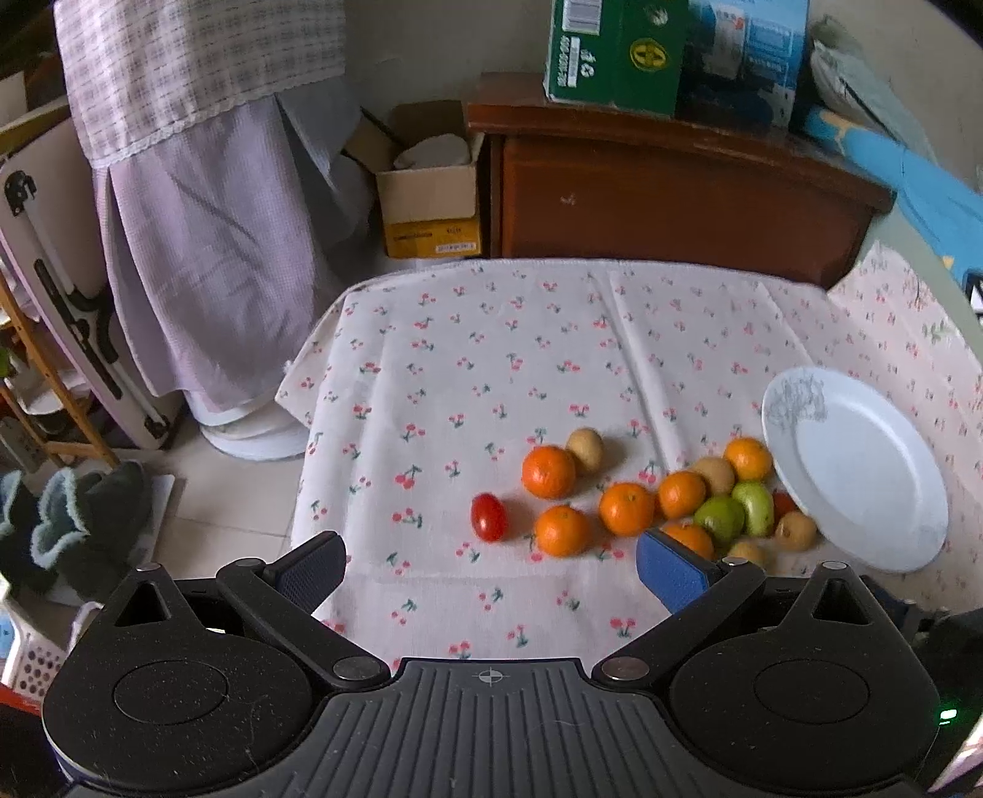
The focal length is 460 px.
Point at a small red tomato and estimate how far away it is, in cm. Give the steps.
Pixel: (489, 522)
Endpoints: (484, 493), (492, 541)
Size in the image = sqrt((492 - 484)^2 + (541 - 493)^2) = 49 px
True size: about 2.7 cm
Depth = focal length * true size / size in the image = 460 * 2.7 / 49 = 25.3 cm
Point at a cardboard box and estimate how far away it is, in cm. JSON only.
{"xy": [615, 54], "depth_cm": 28.6}
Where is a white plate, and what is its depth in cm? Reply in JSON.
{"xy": [851, 461], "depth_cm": 28.6}
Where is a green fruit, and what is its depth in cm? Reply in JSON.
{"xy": [752, 494], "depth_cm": 24.9}
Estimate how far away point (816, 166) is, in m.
0.330
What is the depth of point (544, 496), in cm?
26.6
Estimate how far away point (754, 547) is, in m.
0.227
